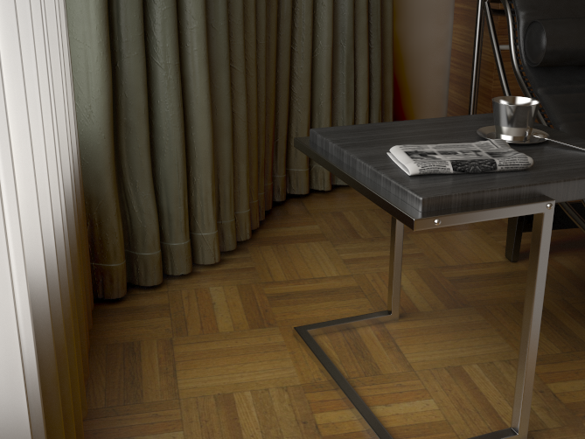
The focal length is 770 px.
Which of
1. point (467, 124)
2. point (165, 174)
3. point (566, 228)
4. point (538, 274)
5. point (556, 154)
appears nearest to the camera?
point (538, 274)

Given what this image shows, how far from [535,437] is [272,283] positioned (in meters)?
0.87

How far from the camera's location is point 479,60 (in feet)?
8.47

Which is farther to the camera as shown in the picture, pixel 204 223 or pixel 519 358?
pixel 204 223

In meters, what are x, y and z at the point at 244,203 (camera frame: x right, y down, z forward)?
(-0.15, -0.05, 2.36)

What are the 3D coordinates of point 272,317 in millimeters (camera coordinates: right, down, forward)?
(-51, 247, 1974)

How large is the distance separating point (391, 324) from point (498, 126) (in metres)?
0.60

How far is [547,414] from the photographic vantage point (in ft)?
5.17

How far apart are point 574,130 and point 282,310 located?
35.7 inches

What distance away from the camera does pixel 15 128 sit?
100 cm

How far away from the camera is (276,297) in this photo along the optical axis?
2.08 m

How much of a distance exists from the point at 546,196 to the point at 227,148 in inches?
43.1

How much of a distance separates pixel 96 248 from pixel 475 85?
139 cm

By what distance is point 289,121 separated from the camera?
2.73 meters

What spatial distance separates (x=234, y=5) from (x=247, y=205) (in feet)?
1.97

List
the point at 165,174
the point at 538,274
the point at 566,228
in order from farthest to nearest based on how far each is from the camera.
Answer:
1. the point at 566,228
2. the point at 165,174
3. the point at 538,274

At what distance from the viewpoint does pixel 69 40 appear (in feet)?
5.58

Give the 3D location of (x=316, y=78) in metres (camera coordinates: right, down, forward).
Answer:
(0.09, -0.50, 2.72)

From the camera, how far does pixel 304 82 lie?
267 cm

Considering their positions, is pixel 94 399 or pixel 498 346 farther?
pixel 498 346

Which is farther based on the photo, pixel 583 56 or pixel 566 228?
pixel 566 228

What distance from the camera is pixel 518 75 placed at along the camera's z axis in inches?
87.2

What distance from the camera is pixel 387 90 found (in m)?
3.02
